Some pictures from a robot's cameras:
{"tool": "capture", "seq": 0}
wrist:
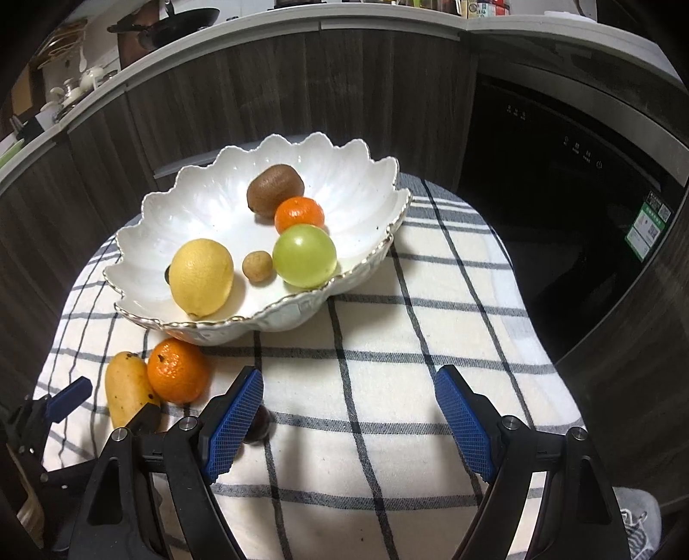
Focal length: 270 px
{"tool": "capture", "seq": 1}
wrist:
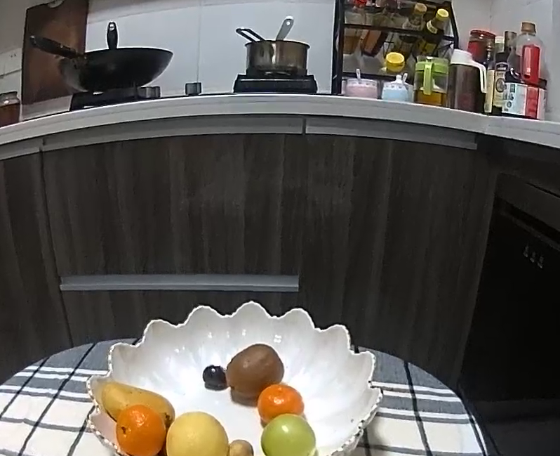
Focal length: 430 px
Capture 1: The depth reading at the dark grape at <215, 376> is 45.9 cm.
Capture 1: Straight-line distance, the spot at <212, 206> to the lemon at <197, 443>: 64.0 cm.
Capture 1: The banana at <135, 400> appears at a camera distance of 37.4 cm.
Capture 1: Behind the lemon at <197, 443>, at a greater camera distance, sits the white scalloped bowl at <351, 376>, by 10.1 cm.
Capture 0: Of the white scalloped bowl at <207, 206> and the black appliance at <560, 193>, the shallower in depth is the white scalloped bowl.
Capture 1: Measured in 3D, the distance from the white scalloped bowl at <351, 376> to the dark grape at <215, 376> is 15.2 cm.
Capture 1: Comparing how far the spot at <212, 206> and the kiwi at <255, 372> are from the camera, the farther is the spot at <212, 206>.
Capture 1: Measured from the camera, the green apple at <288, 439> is 33.3 cm away.
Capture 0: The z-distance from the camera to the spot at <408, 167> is 73.0 cm.
